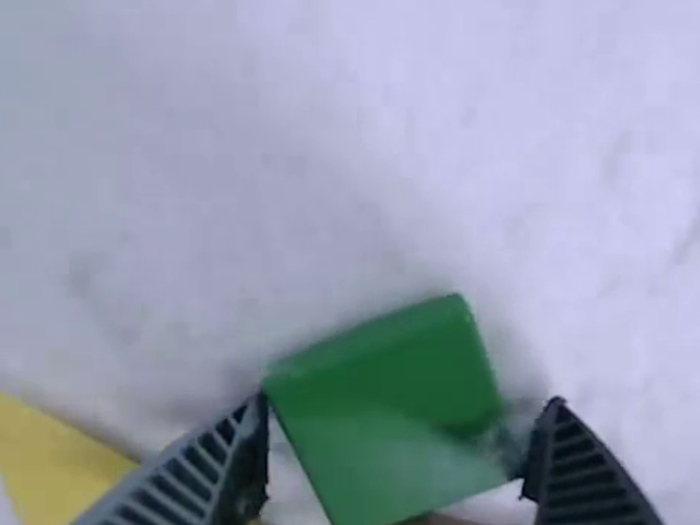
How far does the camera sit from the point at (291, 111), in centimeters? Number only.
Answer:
11.0
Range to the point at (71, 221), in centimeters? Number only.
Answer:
11.0
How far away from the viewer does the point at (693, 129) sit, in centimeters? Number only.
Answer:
11.8
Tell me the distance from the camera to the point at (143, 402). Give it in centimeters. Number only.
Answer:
12.0
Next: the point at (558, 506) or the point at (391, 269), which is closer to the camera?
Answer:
point at (558, 506)
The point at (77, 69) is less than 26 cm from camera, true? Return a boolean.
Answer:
True
